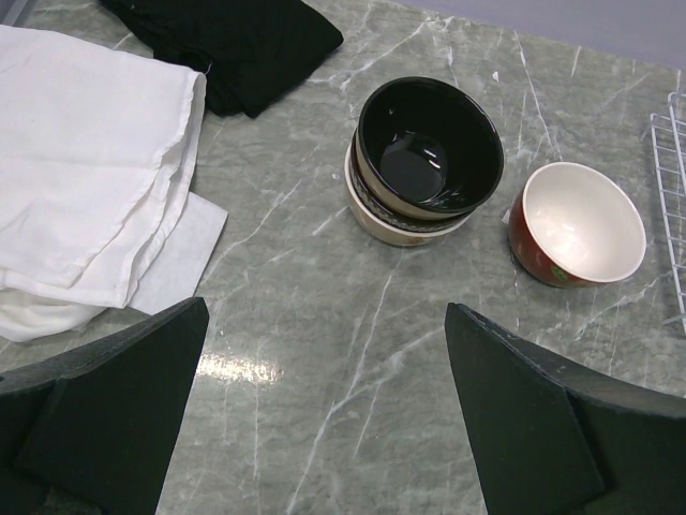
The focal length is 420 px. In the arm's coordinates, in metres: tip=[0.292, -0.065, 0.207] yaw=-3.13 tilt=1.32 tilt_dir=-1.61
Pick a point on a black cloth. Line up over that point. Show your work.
Black cloth: at (255, 48)
Going straight down, the gripper lands at: (284, 387)
Gap right in the picture ≈ -0.054 m
Gap up in the picture ≈ 0.320 m
Picture right, in the arm's axes = (cos(yaw), sin(yaw)) = (cos(-3.13), sin(-3.13)) = (-1.000, -0.012)
Picture up, in the arm's axes = (-sin(yaw), cos(yaw)) = (0.012, -1.000)
Move = gap right × picture right + gap up × picture up = -0.054 × (-1.000, -0.012) + 0.320 × (0.012, -1.000) = (0.058, -0.319) m
New position = tip + move = (0.292, -0.065) + (0.058, -0.319) = (0.350, -0.384) m
Length of the move = √(0.058² + (-0.319)²) = 0.324 m
Lined up before the move (within 0.02 m)? 0.324 ≥ 0.02, so no
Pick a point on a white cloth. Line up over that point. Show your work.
White cloth: at (101, 122)
Going straight down, the gripper lands at: (284, 387)
Gap right in the picture ≈ -0.168 m
Gap up in the picture ≈ 0.199 m
Picture right, in the arm's axes = (cos(yaw), sin(yaw)) = (cos(-3.13), sin(-3.13)) = (-1.000, -0.012)
Picture up, in the arm's axes = (-sin(yaw), cos(yaw)) = (0.012, -1.000)
Move = gap right × picture right + gap up × picture up = -0.168 × (-1.000, -0.012) + 0.199 × (0.012, -1.000) = (0.170, -0.197) m
New position = tip + move = (0.292, -0.065) + (0.170, -0.197) = (0.462, -0.262) m
Length of the move = √(0.170² + (-0.197)²) = 0.260 m
Lined up before the move (within 0.02 m)? 0.260 ≥ 0.02, so no
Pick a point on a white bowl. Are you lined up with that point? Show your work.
White bowl: at (377, 227)
Going straight down, the gripper lands at: (284, 387)
Gap right in the picture ≈ 0.061 m
Gap up in the picture ≈ 0.117 m
Picture right, in the arm's axes = (cos(yaw), sin(yaw)) = (cos(-3.13), sin(-3.13)) = (-1.000, -0.012)
Picture up, in the arm's axes = (-sin(yaw), cos(yaw)) = (0.012, -1.000)
Move = gap right × picture right + gap up × picture up = 0.061 × (-1.000, -0.012) + 0.117 × (0.012, -1.000) = (-0.060, -0.118) m
New position = tip + move = (0.292, -0.065) + (-0.060, -0.118) = (0.232, -0.183) m
Length of the move = √((-0.060)² + (-0.118)²) = 0.132 m
Lined up (within 0.02 m)? 0.132 ≥ 0.02, so no
